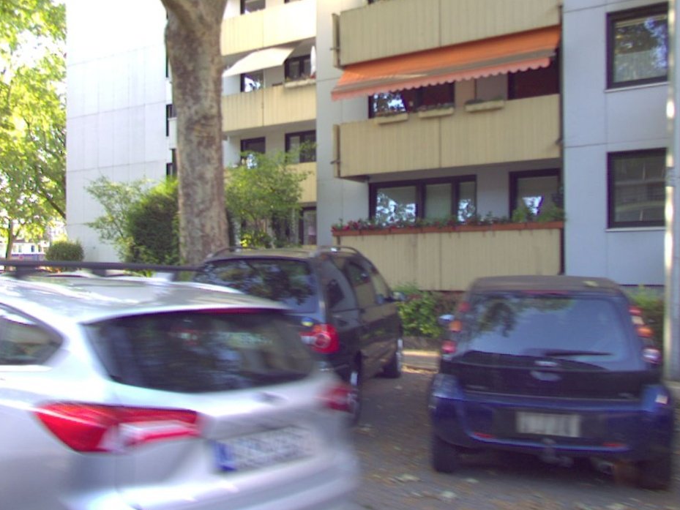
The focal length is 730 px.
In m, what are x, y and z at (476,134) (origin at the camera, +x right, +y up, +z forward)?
(3.00, 2.61, 16.65)

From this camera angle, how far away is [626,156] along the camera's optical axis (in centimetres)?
1703

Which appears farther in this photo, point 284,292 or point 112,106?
point 112,106

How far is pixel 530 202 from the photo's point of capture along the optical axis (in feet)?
52.6

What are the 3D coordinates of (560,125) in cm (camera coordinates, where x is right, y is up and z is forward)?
(459, 264, 1593)

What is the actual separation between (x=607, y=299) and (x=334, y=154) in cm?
1518

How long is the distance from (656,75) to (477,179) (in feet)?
15.5

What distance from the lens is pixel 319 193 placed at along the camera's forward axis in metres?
24.6

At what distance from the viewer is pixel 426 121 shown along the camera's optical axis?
17.2 meters

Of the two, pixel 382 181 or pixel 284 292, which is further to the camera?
pixel 382 181

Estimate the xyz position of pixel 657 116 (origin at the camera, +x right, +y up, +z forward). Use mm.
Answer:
(6105, 2601, 14906)

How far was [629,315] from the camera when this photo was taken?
5.39 metres

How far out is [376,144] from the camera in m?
17.8

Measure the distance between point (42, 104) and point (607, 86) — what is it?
40.4 meters

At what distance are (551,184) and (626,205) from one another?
1.71 meters

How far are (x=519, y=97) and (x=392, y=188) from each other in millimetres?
4644

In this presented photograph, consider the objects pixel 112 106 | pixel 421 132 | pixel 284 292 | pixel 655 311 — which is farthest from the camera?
pixel 112 106

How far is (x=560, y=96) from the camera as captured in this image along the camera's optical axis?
52.1ft

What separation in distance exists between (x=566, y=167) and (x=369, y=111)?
17.6 feet

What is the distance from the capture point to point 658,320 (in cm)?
526

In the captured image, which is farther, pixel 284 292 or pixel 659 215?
pixel 659 215

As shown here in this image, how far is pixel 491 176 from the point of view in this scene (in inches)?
719

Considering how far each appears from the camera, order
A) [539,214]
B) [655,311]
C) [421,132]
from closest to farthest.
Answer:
[655,311], [539,214], [421,132]
